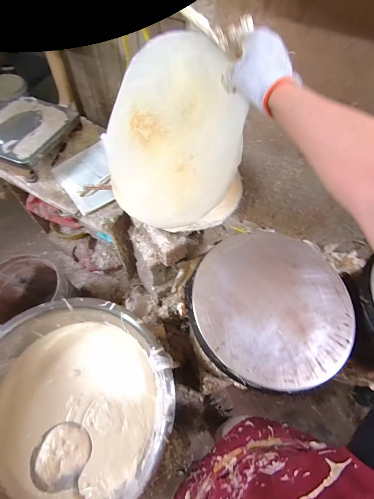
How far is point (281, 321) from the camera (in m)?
0.60
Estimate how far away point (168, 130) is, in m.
0.51
